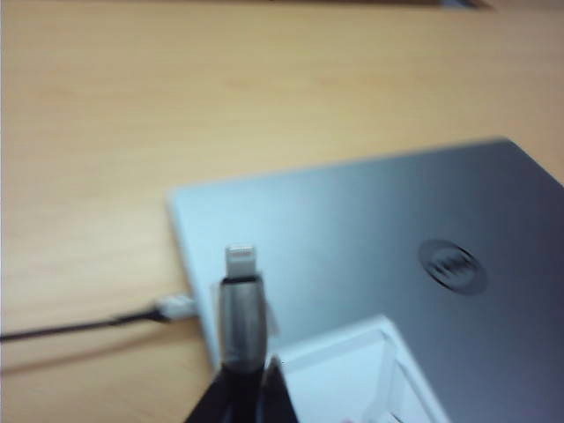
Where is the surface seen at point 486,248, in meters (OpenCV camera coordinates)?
(0.138, 0.025, 0.282)

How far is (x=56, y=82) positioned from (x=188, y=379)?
30.6 cm

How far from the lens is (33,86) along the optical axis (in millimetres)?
357

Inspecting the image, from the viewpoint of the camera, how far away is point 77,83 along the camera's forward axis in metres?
0.373

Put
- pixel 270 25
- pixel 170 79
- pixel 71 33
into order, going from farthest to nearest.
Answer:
pixel 270 25 > pixel 71 33 > pixel 170 79

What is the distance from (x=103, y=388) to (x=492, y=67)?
598 millimetres

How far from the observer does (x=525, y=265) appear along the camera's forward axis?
278 millimetres

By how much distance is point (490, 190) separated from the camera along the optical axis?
1.081ft

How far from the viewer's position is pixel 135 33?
1.505ft

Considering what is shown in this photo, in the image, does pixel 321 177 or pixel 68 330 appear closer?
pixel 68 330

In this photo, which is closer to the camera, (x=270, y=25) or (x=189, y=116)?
(x=189, y=116)

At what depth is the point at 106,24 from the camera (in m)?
0.462

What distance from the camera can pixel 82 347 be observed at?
0.210 metres

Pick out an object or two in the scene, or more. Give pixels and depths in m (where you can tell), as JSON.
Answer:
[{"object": "table", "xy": [220, 98], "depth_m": 0.396}, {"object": "black cable", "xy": [79, 326]}]

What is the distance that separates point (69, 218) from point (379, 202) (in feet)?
0.703

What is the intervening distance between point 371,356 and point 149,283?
0.445 feet

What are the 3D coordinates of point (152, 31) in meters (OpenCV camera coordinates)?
(-0.160, -0.212, 0.469)

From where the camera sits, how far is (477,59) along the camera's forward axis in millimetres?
575
